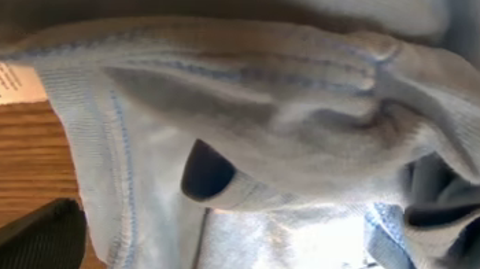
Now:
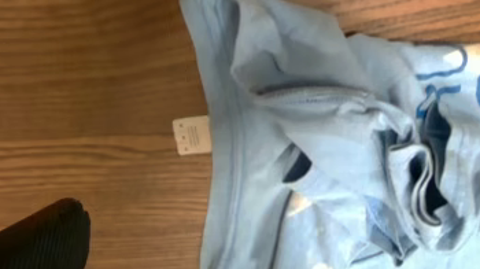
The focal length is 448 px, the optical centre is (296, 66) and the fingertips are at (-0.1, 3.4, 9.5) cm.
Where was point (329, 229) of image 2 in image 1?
[291, 244]
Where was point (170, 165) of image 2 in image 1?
[4, 128]
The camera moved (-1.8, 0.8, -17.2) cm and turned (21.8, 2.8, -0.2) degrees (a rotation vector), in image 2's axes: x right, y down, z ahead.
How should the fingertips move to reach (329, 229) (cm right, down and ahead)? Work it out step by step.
Same point in image 1: (291, 244)
Lens distortion: small
Corrected for the turn = (291, 244) rotated by (-21.8, -2.8, 0.2) degrees = (263, 491)
Disparity in y = 491 - 229 = 262 px
Pixels from centre = 491 - 66 = 425 px
Depth = (focal length * move down - pixels from centre * move ahead) / disparity = (448 * 0.8 - 425 * (-17.2)) / 262 = (358.4 - (-7310)) / 262 = 7668.4 / 262 = 29.3 cm
Right of the camera = (x - centre x) * depth / focal length = (329 - 296) * 29.3 / 448 = 2.2 cm
Down from the camera = (y - centre y) * depth / focal length = (229 - 66) * 29.3 / 448 = 10.7 cm
Offset = (right, down, depth) - fingertips = (2.2, 10.7, 29.3) - (-0.1, 3.4, 9.5) = (2.3, 7.3, 19.8) cm
Between the fingers? no
